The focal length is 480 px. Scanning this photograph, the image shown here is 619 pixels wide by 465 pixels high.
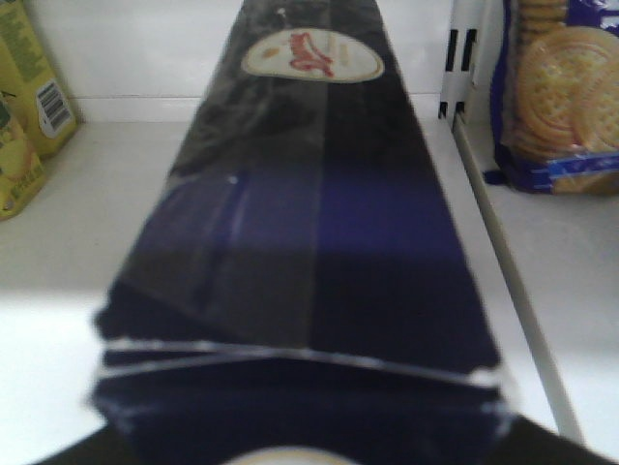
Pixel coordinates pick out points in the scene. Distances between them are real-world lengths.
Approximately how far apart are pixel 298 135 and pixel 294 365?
46 millimetres

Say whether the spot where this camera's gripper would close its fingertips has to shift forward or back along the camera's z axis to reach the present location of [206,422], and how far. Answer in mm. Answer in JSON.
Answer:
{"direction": "back", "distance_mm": 54}

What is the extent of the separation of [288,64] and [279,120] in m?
0.03

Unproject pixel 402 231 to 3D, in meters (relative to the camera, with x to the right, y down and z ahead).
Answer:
(0.013, 0.002, 0.066)

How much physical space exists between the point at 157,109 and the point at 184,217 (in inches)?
11.99

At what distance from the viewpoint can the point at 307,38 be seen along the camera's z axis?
122 millimetres

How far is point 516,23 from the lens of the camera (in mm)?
234

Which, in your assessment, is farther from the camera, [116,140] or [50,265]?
[116,140]

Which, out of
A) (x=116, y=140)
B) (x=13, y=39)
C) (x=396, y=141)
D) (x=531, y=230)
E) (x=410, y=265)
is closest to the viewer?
(x=410, y=265)

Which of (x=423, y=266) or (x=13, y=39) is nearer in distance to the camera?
(x=423, y=266)

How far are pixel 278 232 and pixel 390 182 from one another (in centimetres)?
2.1

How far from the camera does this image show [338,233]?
0.06m

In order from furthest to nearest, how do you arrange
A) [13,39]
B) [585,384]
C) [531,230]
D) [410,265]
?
[13,39], [531,230], [585,384], [410,265]

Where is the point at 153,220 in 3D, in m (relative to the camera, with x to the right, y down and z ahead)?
(-0.023, 0.000, 0.070)

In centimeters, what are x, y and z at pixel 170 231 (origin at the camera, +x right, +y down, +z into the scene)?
(-2.0, 0.2, 6.7)

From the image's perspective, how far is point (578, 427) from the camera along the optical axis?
0.519 feet

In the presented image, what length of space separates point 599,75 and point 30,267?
28.5 cm

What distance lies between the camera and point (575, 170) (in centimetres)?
23.8

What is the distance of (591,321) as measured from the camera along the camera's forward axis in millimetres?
191

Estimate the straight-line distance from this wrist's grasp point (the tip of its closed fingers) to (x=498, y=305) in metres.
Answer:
0.12

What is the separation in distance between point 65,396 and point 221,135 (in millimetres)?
144

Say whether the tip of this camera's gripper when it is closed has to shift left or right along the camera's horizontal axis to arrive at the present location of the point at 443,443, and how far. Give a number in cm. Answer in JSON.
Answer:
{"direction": "right", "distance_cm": 1.7}

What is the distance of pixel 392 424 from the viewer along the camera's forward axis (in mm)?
48

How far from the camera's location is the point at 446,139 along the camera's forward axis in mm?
314

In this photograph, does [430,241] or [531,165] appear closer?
[430,241]

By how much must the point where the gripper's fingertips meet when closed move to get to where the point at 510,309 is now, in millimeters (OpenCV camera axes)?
(83, 8, 82)

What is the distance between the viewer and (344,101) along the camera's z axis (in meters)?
0.10
